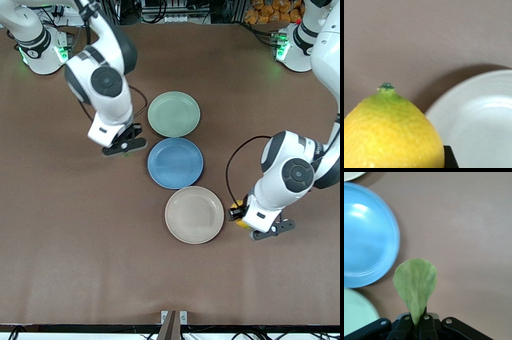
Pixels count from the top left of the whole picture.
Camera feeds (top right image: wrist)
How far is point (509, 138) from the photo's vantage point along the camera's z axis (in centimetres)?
26.8

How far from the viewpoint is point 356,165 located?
0.107 meters

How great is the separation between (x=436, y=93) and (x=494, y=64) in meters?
0.065

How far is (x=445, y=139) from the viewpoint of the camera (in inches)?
9.88

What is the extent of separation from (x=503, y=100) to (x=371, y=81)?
130mm

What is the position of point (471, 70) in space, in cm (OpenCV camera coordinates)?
(4.2, -1.3, 25.5)

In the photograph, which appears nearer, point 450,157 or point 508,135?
point 450,157

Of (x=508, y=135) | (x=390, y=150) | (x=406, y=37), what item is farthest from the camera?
(x=508, y=135)

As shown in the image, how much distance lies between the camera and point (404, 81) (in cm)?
24.2

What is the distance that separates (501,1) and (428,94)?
115 millimetres

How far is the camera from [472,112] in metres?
0.253

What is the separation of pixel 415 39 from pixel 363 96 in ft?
0.240

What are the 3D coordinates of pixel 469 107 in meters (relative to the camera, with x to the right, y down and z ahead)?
(0.039, 0.023, 0.249)

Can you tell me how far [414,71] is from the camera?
0.242 meters

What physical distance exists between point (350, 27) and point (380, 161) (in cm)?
15.0

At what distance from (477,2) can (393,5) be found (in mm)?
80

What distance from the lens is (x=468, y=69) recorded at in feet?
0.834

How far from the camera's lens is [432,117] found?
23.5 centimetres

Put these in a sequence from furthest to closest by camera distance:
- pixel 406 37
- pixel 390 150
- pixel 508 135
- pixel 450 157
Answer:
pixel 508 135 → pixel 406 37 → pixel 450 157 → pixel 390 150

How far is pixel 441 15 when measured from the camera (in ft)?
0.777

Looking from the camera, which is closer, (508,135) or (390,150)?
(390,150)

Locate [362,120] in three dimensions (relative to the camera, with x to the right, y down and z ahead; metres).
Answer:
(-0.031, 0.017, 0.118)

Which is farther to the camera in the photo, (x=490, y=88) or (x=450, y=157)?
(x=490, y=88)
